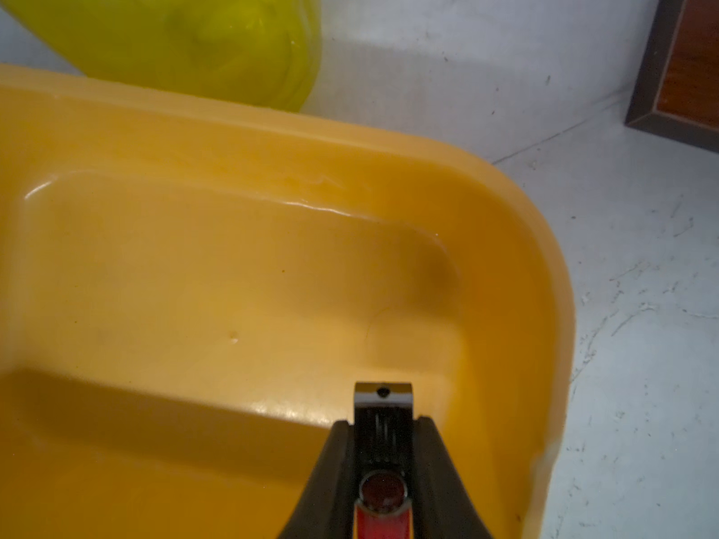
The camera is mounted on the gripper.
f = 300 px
The spot at pixel 433,495 lies at a distance from the red flash drive @ 383,438 of about 0.02 m.
Measured from the camera, the red flash drive @ 383,438 is 0.07 m away.
In this image, the depth of the spot at pixel 433,495 is roughly 0.05 m.
Relative to the camera, the spot at pixel 352,99 sits at a depth of 0.15 m.
